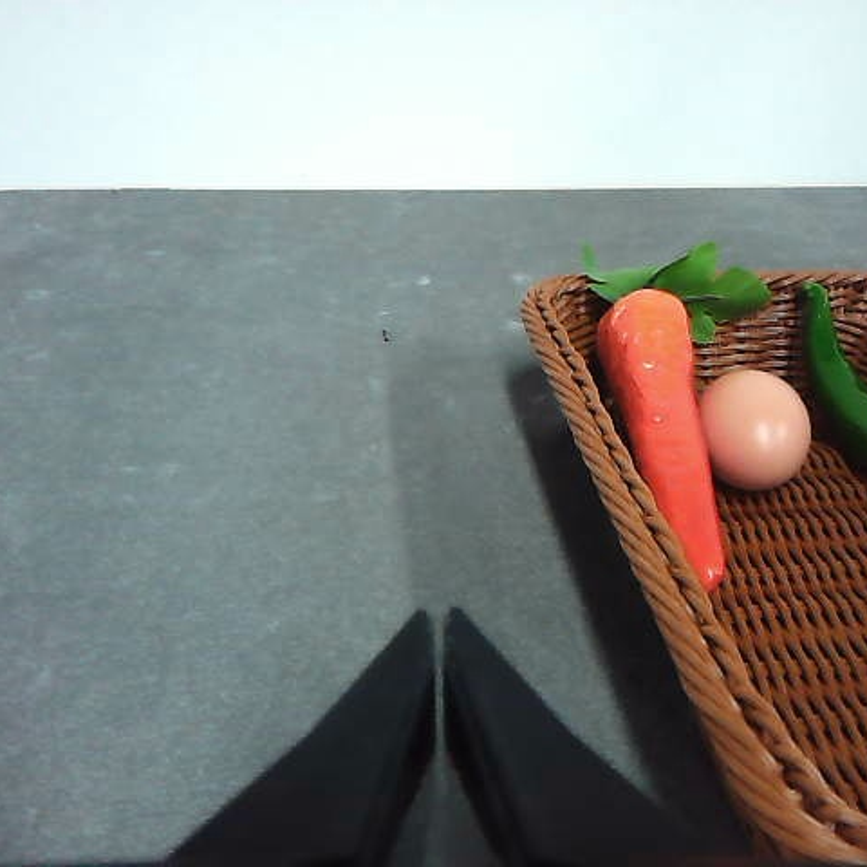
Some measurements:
I want to know how far the pinkish egg at (755, 428) is from the camera. Use centimeters. About 31.4 cm
How wide should I open the fingers to get around the pinkish egg at (755, 428), in centimeters? About 4.1 cm
I'd like to know the distance between the grey table at (121, 470) and the carrot at (661, 416). Use centimeters. About 22.8 cm
